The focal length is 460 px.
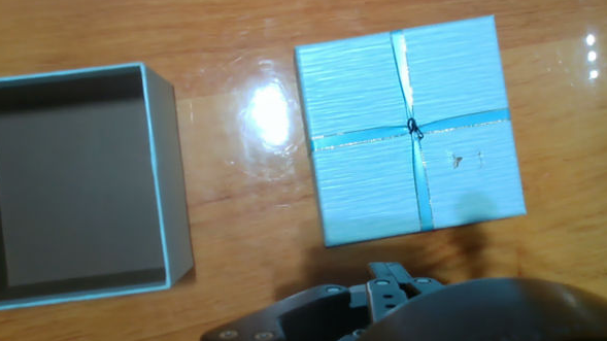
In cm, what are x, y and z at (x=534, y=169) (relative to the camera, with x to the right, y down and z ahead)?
(19.0, -0.1, 38.4)

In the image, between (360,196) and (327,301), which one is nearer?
(327,301)

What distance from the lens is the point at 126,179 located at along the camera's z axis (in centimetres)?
36.9

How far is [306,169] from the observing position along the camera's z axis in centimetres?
37.7

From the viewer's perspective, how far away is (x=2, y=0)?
1.206ft

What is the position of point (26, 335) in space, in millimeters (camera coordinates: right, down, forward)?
(-217, 129, 367)

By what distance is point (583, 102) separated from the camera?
0.387 meters

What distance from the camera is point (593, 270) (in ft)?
1.261

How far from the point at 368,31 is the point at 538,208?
20.1 cm

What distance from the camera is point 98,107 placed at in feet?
1.208

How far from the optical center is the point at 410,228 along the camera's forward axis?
34.7 cm

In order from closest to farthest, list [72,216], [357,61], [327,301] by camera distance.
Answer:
[327,301] → [357,61] → [72,216]

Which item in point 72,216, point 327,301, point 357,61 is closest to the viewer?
point 327,301

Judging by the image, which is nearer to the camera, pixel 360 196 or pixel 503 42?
pixel 360 196

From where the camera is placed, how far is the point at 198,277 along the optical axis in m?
0.372

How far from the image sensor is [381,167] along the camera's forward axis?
13.59 inches

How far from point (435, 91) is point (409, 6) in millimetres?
83

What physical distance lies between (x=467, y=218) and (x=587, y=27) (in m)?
0.197

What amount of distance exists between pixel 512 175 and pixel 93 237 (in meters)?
0.325

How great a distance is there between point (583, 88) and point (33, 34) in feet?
1.466

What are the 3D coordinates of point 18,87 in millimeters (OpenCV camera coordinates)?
(-190, -56, 312)

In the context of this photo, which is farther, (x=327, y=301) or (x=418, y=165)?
(x=418, y=165)

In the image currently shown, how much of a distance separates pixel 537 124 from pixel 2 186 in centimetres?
43.0
